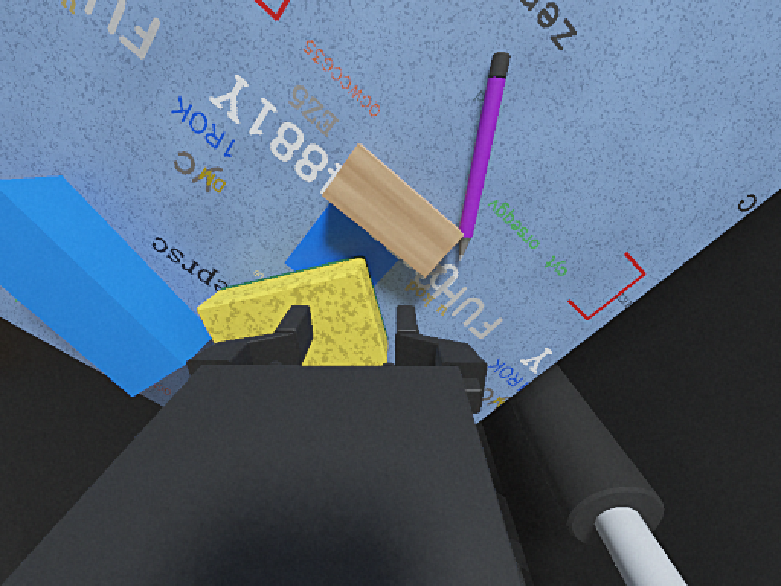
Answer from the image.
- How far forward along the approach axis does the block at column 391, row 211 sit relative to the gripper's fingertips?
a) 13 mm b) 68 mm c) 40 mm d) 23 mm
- b
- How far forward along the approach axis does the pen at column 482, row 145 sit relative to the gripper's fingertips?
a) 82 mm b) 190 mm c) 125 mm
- a
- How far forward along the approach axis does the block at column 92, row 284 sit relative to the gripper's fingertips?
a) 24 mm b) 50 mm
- b
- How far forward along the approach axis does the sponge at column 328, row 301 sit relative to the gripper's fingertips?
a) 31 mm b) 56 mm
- b
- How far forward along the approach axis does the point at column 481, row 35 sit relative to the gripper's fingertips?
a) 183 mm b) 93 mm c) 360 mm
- b
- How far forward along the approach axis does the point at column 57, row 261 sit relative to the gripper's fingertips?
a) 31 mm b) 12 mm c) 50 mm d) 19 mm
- c
